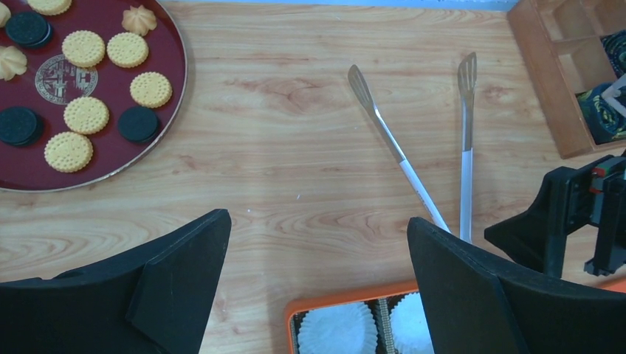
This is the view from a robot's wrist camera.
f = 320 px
[request] Assuming x increases rightward, does the golden cookie at <68, 151> have a larger x-coordinate than the image's centre pixel?
[reply] No.
[request] Suppose the left side of the image were blacked out. Would the golden cookie at <68, 151> be hidden?
[reply] Yes.
[request] If a grasp were aimed at the exact centre of this view, on which side of the gripper would the gold emblem at <66, 81> be, right or left?
[reply] Left.
